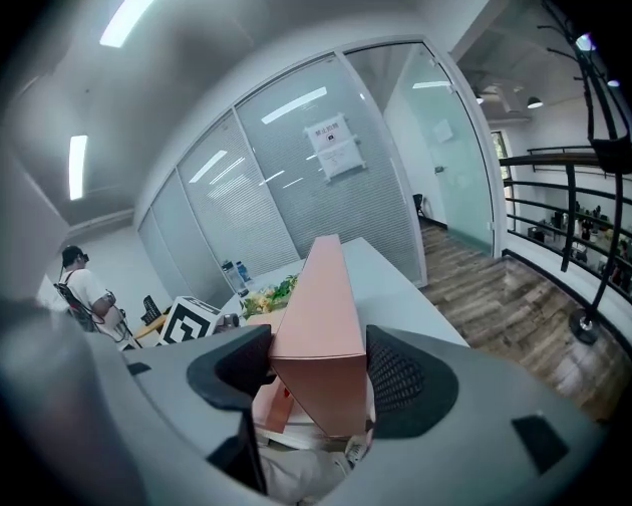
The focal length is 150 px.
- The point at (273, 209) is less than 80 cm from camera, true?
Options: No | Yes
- No
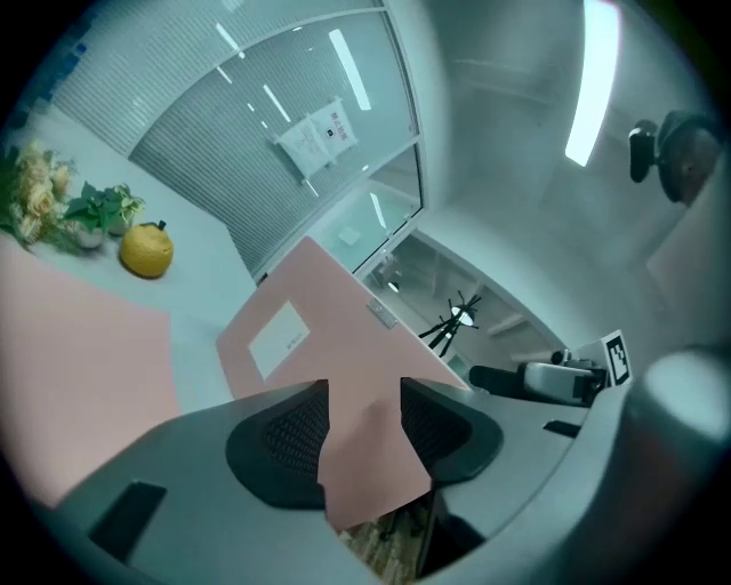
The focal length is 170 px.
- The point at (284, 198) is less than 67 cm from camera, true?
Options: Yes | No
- No
